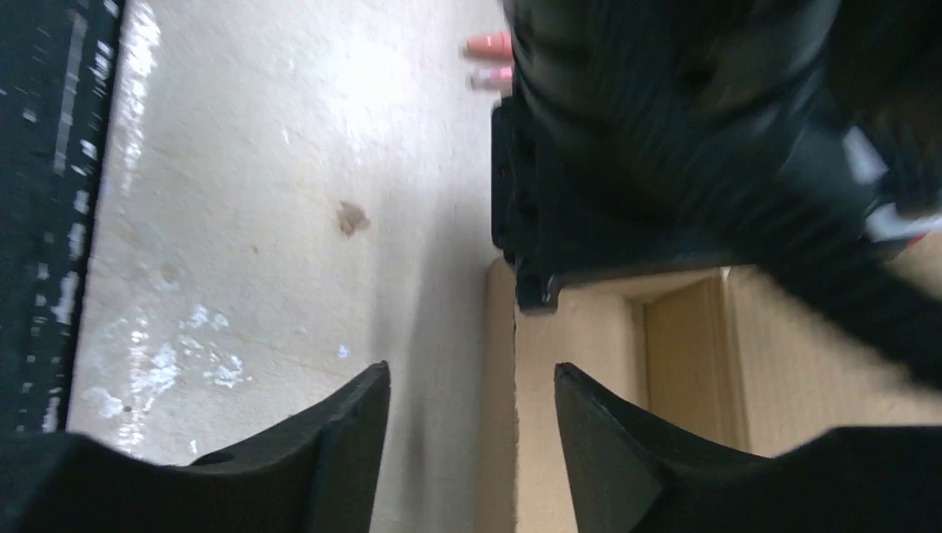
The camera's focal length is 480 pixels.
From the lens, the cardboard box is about 8.8 inches away.
